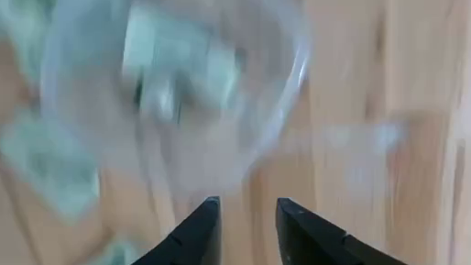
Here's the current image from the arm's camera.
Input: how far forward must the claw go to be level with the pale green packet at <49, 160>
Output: about 6.0 centimetres
